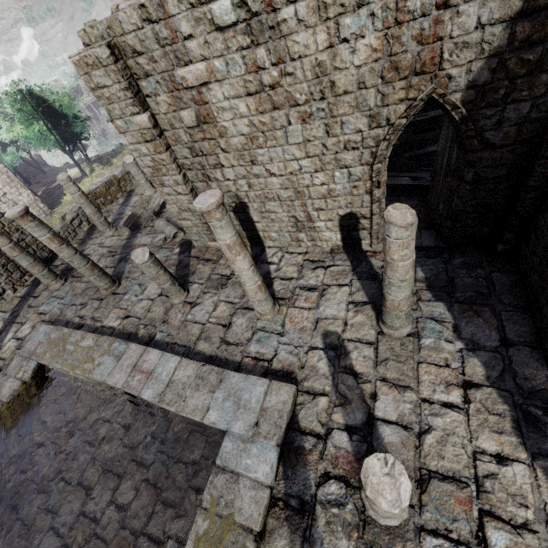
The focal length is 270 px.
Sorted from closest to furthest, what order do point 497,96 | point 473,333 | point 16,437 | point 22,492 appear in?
point 497,96 → point 473,333 → point 22,492 → point 16,437

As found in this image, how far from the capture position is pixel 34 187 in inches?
1481

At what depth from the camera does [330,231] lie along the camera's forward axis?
8766 millimetres

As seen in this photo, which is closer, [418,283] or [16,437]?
[418,283]

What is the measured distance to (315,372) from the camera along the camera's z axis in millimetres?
6492

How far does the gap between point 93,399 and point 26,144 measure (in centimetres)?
2938

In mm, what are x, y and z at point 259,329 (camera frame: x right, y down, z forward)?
(-427, 1572, 7801)

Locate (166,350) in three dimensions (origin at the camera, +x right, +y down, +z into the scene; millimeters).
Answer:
(-3199, 2281, 8156)

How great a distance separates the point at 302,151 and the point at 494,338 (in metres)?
6.17

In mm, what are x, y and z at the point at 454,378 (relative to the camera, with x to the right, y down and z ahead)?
(3695, 2133, 5617)

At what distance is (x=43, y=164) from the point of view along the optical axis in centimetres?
4956

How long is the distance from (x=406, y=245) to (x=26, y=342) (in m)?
13.2

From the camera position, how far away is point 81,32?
20.8 ft

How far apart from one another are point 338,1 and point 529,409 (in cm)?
803

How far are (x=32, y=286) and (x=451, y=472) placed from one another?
55.2 feet

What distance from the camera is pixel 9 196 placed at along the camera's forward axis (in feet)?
71.9

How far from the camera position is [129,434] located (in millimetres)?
7031

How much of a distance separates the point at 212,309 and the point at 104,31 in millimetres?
7363

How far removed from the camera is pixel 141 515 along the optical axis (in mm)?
5781

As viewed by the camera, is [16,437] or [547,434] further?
[16,437]

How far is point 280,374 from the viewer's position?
670 centimetres

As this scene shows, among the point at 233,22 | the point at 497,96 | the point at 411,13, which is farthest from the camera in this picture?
the point at 233,22

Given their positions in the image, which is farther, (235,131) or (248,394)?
(235,131)
